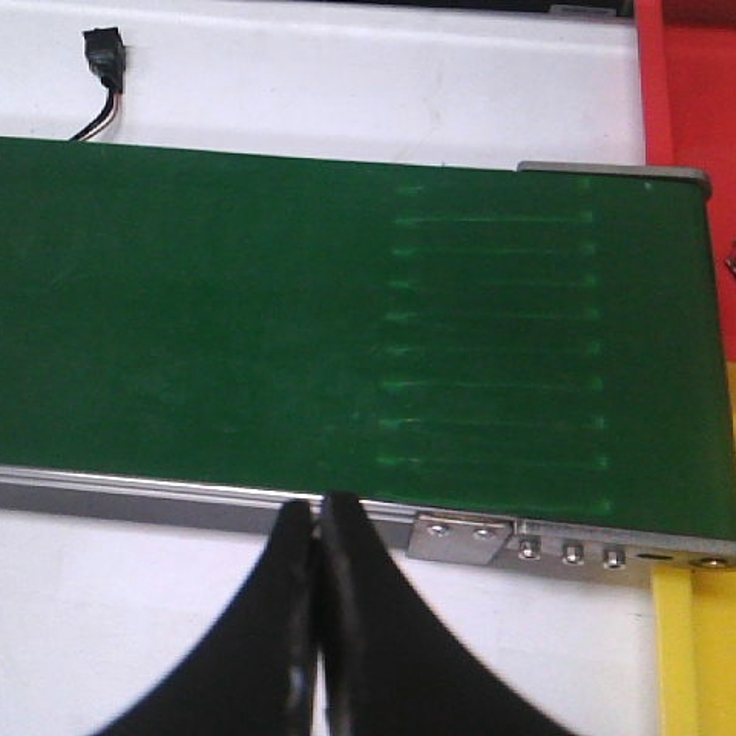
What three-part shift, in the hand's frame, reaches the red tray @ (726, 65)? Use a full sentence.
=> From the current fingertip position, the red tray @ (726, 65) is reached by moving 224 millimetres to the right, 71 millimetres up and 362 millimetres forward.
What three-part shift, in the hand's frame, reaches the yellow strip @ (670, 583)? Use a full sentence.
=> From the current fingertip position, the yellow strip @ (670, 583) is reached by moving 128 millimetres to the right, 111 millimetres down and 140 millimetres forward.
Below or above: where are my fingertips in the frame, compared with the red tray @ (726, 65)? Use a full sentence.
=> In the frame, the fingertips are below the red tray @ (726, 65).
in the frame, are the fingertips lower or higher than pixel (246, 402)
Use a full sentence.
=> The fingertips are lower in the frame.
